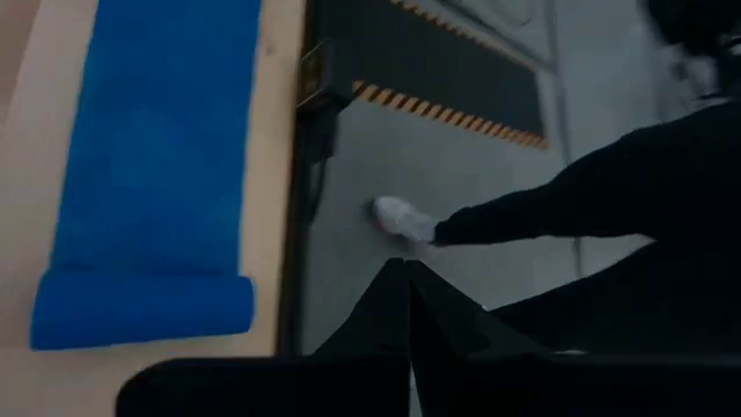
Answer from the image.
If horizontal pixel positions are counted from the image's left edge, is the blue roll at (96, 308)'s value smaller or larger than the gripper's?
Smaller.
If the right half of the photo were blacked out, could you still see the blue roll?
Yes.
